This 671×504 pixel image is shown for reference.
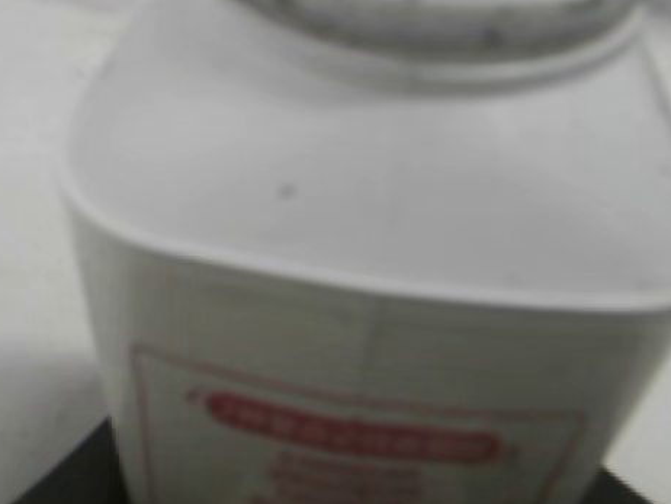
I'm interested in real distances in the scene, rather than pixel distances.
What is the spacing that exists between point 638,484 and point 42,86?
0.611 ft

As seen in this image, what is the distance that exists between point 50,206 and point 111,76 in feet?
0.19

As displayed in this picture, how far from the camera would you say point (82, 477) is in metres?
0.09

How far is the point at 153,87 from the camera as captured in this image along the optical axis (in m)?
0.20

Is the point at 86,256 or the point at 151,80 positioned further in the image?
the point at 151,80

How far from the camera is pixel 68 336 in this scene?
14.9cm

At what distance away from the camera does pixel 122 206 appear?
6.51 inches

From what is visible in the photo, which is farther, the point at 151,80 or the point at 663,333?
the point at 151,80

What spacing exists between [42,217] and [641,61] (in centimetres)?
23.7

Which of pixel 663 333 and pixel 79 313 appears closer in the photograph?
pixel 79 313

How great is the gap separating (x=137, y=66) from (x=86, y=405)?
0.12 meters

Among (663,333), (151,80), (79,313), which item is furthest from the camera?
(151,80)

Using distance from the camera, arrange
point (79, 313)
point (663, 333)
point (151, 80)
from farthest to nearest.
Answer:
point (151, 80), point (663, 333), point (79, 313)

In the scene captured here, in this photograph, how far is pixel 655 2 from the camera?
344mm

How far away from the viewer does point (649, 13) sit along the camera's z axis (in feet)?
1.09

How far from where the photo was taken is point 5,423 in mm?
133

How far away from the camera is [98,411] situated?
13.9cm

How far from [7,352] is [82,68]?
0.356ft

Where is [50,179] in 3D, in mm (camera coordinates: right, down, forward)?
(-73, -19, 181)

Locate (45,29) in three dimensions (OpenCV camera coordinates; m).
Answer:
(-0.096, -0.074, 0.231)

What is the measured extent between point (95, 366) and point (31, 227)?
0.04m

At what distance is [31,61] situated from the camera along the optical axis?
21.7 cm

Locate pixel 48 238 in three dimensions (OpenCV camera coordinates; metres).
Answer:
(-0.068, -0.003, 0.166)
